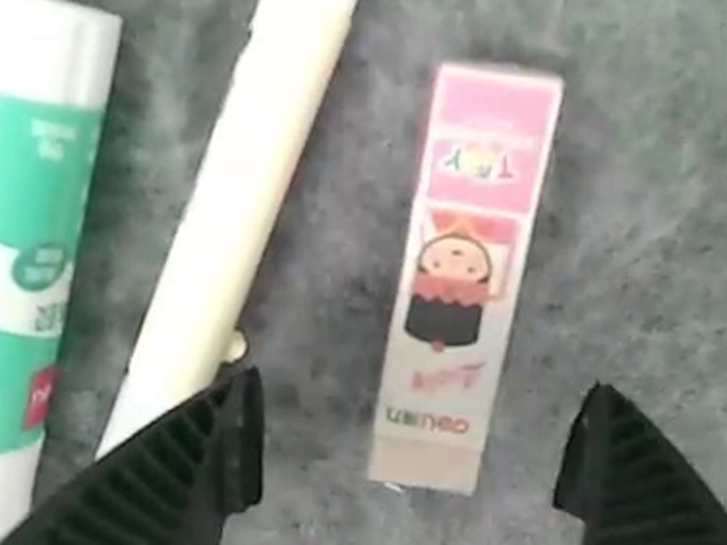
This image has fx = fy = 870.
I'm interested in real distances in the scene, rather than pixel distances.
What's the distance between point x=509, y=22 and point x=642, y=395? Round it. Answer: About 0.06 m apart.
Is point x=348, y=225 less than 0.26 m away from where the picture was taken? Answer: Yes
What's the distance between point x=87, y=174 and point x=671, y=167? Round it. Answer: It comes to 0.08 m.
